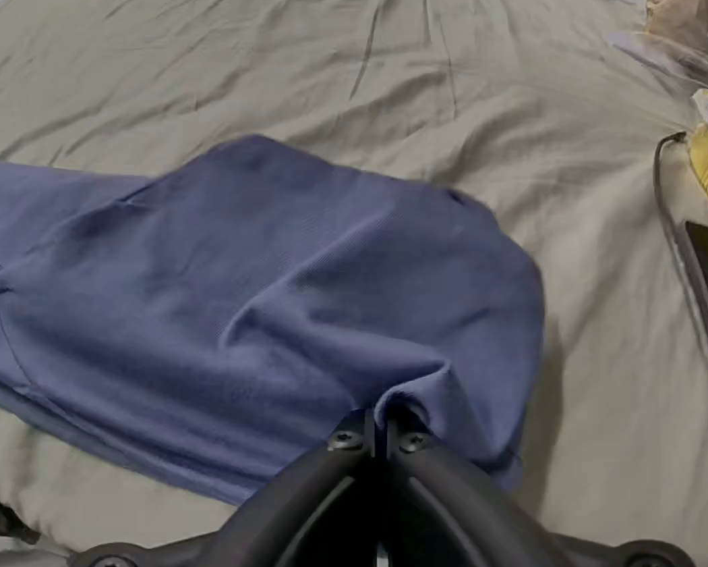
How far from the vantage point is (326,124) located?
24.1 centimetres

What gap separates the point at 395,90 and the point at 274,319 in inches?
8.46

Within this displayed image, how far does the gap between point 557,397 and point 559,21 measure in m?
0.540

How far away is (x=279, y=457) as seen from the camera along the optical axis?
13.0 centimetres

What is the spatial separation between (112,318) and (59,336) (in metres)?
0.031

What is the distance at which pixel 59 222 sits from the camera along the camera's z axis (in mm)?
173

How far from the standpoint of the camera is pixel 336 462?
0.082 m

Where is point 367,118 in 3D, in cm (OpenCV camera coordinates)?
(0.8, -11.3, 24.7)

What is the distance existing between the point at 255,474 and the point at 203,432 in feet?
0.082

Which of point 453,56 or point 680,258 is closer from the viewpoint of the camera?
point 680,258

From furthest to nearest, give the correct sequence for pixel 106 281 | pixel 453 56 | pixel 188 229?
pixel 453 56
pixel 188 229
pixel 106 281

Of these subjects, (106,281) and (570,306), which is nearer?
(106,281)

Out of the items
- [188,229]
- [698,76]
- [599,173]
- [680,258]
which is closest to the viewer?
[188,229]

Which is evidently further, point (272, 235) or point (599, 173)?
point (599, 173)

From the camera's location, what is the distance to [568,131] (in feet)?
0.853

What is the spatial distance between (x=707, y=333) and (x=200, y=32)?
0.501 metres

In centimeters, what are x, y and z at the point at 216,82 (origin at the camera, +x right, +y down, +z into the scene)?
(-11.2, -15.6, 26.4)

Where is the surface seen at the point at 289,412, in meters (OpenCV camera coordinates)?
(-0.023, 0.046, 0.130)

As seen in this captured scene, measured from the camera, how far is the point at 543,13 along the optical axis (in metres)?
0.424

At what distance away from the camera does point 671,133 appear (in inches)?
11.18

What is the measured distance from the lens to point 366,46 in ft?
1.006

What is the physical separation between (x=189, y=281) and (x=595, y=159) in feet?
0.942

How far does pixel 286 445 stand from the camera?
131 millimetres
